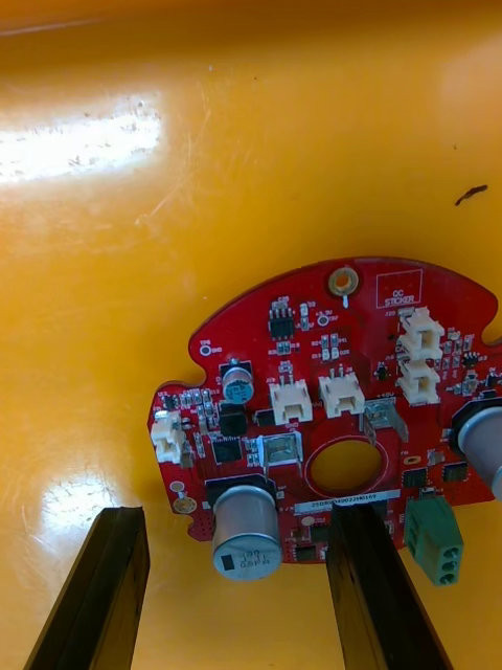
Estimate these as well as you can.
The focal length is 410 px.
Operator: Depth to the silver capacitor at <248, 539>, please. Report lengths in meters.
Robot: Approximately 0.090 m.
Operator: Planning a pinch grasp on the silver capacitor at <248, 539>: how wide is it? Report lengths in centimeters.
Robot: I'd estimate 1.5 cm.
